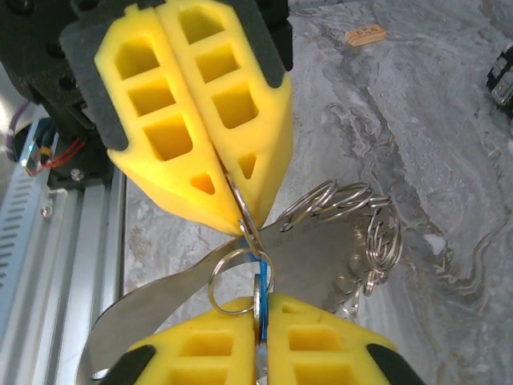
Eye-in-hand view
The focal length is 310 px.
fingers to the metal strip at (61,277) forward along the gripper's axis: 159 mm
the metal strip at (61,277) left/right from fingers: left: 183 mm
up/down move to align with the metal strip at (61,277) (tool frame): down: 122 mm
